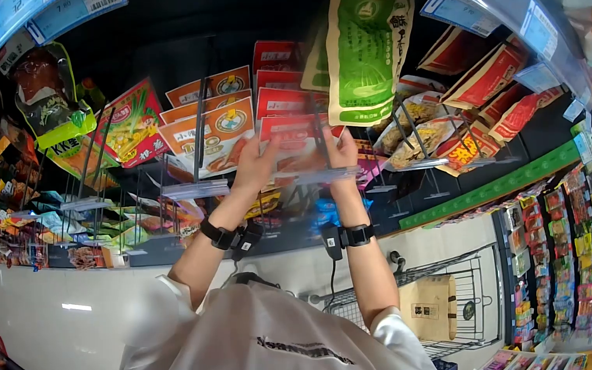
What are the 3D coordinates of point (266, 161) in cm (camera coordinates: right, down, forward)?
(-4.7, -3.8, 38.4)

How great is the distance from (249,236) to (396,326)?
29.9 cm

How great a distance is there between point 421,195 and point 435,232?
3.388ft

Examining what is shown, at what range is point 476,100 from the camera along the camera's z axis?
0.345 m

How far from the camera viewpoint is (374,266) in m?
0.391

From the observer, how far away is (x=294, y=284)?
1.381m

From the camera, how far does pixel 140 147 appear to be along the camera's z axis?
44.6cm

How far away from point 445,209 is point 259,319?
0.756 m

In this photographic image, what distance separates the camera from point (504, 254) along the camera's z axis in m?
1.719

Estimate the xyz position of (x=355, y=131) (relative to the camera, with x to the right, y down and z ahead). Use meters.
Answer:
(0.185, -0.171, 0.726)

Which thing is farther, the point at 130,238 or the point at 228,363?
the point at 130,238

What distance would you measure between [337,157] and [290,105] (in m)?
0.126

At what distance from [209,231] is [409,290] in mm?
1113

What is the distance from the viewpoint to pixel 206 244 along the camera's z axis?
358mm

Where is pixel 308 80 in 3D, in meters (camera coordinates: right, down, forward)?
(0.018, -0.156, 0.333)

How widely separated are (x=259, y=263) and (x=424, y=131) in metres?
1.238

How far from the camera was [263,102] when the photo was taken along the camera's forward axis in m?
0.402

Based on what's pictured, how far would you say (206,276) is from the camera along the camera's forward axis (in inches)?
14.43

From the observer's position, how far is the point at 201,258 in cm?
35.2
